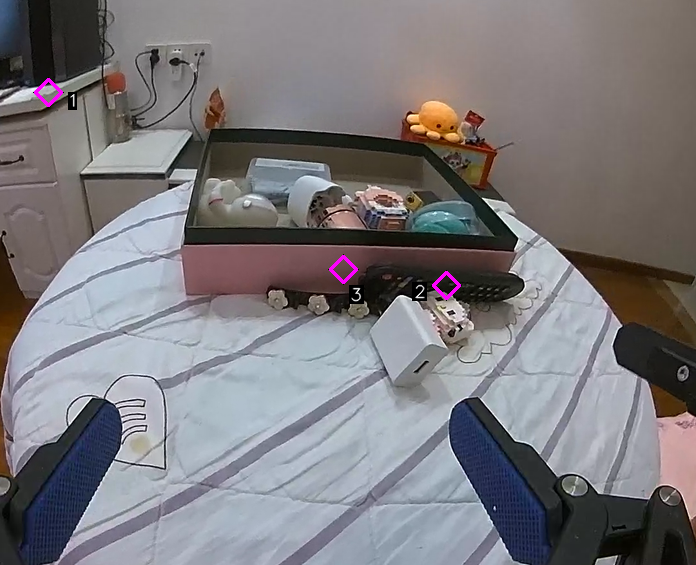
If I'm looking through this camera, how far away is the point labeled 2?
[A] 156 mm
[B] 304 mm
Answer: [B] 304 mm
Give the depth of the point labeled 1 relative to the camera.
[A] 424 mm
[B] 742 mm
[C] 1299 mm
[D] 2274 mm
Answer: [B] 742 mm
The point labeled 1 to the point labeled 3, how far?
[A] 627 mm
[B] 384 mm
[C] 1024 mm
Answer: [C] 1024 mm
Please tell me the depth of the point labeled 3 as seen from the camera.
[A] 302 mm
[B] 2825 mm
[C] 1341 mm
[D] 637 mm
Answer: [A] 302 mm
